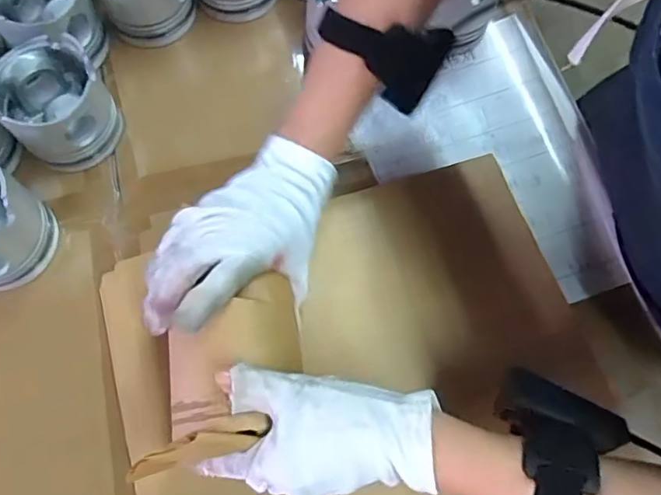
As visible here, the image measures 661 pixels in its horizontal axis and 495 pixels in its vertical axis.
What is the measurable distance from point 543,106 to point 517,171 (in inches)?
3.41

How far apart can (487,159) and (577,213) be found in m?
0.10

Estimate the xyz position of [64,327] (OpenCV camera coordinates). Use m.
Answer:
(-0.242, 0.073, 0.463)

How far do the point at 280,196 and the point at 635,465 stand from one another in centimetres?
26.9

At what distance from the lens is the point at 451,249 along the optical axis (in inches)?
19.15

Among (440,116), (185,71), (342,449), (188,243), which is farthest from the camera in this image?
(185,71)

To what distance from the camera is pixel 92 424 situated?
441 mm

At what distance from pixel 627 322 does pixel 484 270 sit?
5.05 inches

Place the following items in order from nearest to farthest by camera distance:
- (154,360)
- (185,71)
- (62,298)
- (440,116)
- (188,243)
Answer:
(188,243)
(154,360)
(62,298)
(440,116)
(185,71)

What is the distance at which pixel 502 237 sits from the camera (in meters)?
0.49

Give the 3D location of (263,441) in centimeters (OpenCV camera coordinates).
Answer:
(-4.1, 11.6, 31.5)

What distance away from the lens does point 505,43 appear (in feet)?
1.83

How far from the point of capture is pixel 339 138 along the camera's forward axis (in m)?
0.41

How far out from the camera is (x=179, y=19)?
0.54m

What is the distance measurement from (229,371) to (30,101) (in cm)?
34.5

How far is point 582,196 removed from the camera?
1.720 feet

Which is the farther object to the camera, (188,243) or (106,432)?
(106,432)

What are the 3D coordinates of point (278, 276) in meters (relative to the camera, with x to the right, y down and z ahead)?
(-0.039, 0.021, 0.383)

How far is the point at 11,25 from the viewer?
17.56 inches

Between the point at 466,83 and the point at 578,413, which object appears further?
the point at 466,83

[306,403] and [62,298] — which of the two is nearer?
[306,403]

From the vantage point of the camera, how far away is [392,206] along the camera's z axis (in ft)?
1.59

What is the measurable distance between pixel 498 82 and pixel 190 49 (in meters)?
0.36
